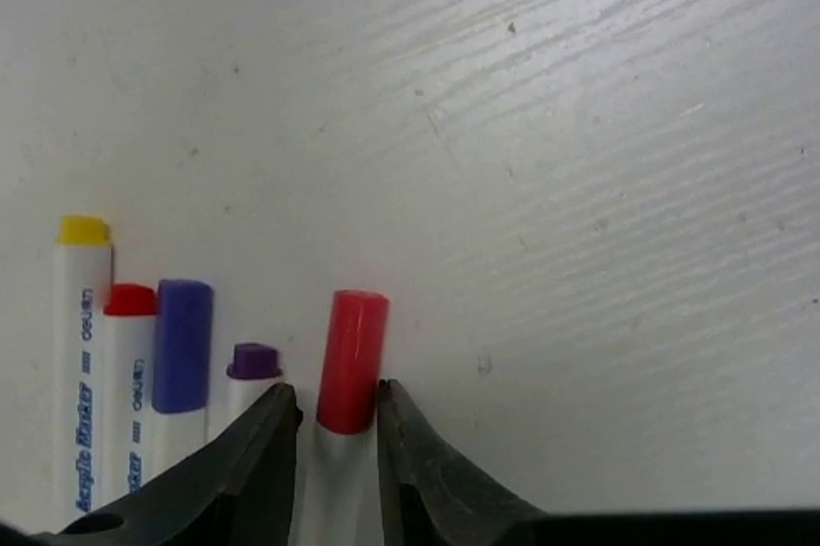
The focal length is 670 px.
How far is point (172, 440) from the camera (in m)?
0.154
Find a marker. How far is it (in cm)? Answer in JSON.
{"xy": [81, 250], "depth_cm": 15.6}
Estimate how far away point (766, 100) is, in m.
0.129
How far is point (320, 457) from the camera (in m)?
0.152
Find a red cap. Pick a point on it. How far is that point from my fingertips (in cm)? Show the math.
Where the fingertips would meet: at (336, 396), depth ~ 14.9 cm
Red cap: at (359, 312), depth ~ 14.4 cm
Forward = object depth - fingertip depth = 14.4 - 14.9 = -0.5 cm
Right of the fingertips ~ 0.5 cm
Down from the fingertips ~ -1.9 cm
Total distance = sqrt(forward**2 + right**2 + down**2) = sqrt((-0.5)**2 + 0.5**2 + (-1.9)**2) = 2.0 cm
